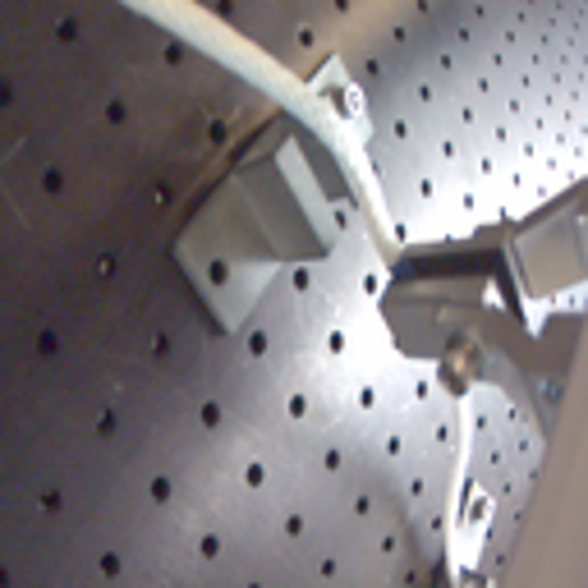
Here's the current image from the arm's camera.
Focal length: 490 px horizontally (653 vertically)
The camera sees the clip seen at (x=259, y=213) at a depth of 0.152 metres.
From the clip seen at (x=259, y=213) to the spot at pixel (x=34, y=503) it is 0.095 metres.
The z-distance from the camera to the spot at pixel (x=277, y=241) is 0.153 metres.
